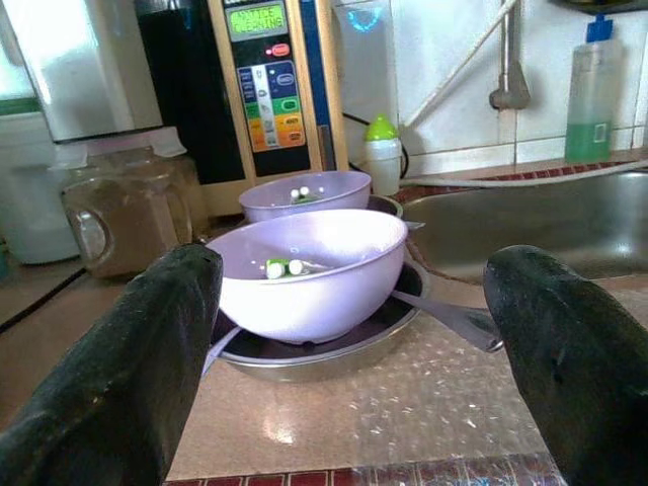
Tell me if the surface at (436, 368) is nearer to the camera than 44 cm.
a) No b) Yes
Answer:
b)
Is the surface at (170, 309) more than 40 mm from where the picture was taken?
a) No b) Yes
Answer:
b)
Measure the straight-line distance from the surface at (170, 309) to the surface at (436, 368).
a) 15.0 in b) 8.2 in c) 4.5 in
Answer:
b)
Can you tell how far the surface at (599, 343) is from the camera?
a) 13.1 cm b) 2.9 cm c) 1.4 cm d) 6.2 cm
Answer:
d)
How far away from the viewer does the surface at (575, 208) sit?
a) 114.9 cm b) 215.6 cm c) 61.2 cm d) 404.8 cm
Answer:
c)
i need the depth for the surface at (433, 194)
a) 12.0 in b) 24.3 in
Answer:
b)
